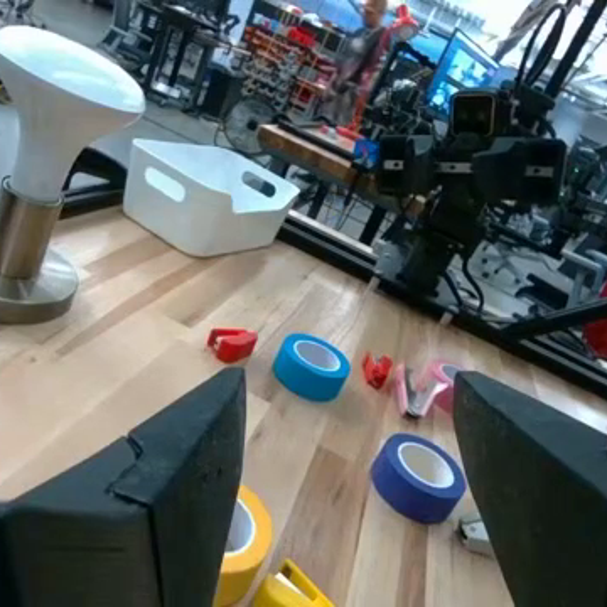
<question>Could a parallel gripper set to 1 in close around the blue tape roll at (417,472)?</question>
<answer>No</answer>
<question>Determine the distance from the yellow roll at (252,521) to the blue tape roll at (417,472).</question>
<answer>They're about 5.8 in apart.</answer>
